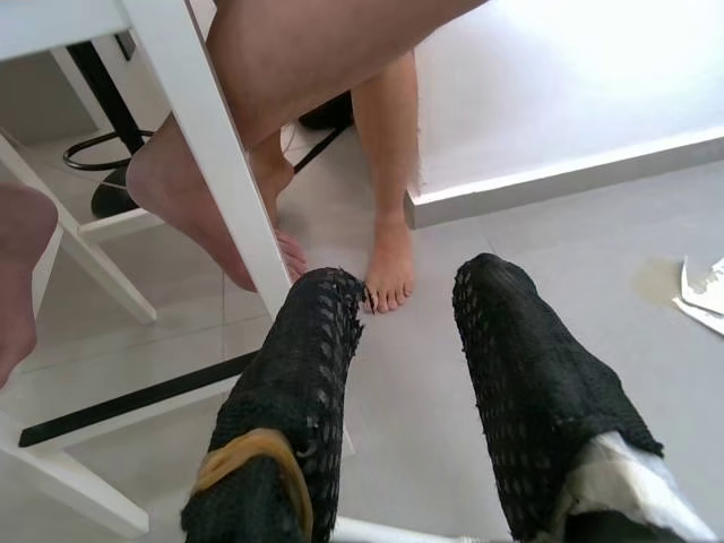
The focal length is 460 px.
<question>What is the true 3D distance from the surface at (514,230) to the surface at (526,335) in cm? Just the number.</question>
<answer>101.2</answer>
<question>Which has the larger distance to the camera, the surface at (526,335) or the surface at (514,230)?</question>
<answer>surface at (514,230)</answer>
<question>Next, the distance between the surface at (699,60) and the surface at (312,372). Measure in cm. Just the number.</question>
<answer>115.2</answer>
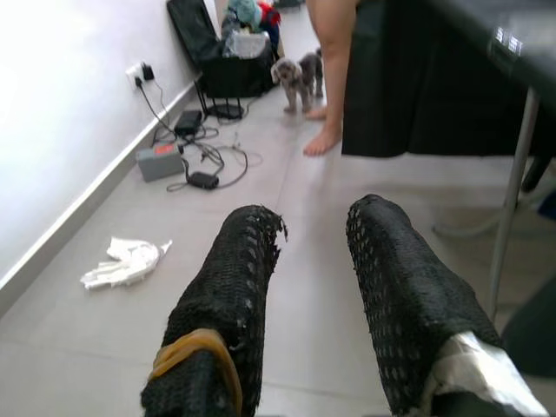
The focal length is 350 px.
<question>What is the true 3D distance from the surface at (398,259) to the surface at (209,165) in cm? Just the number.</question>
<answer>157.5</answer>
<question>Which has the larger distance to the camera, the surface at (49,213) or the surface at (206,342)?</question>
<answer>surface at (49,213)</answer>
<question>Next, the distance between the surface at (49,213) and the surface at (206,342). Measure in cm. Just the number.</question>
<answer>138.3</answer>
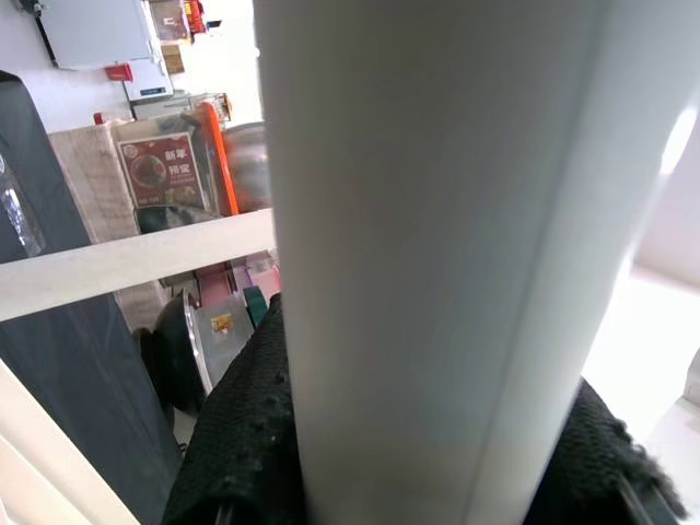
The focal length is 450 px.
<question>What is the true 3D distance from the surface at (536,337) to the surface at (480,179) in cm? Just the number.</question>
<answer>2.2</answer>
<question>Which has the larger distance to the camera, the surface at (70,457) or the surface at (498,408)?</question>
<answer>surface at (70,457)</answer>
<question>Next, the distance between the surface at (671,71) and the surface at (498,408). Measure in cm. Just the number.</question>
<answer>4.4</answer>
